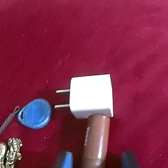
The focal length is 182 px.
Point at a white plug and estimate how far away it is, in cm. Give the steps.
Location: (92, 96)
Edge pixels: (82, 76), (84, 118)
Apparent size = sqrt((84 - 82)^2 + (118 - 76)^2) = 42 px
Real size ≈ 3.1 cm
Distance from the camera = focal length * real size / apparent size = 182 * 3.1 / 42 = 13.4 cm
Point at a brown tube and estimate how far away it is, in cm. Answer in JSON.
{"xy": [94, 163], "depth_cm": 11.9}
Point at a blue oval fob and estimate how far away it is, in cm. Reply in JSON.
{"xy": [36, 113], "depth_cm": 15.0}
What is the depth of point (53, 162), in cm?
13.7
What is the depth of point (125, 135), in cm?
13.8
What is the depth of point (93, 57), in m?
0.171
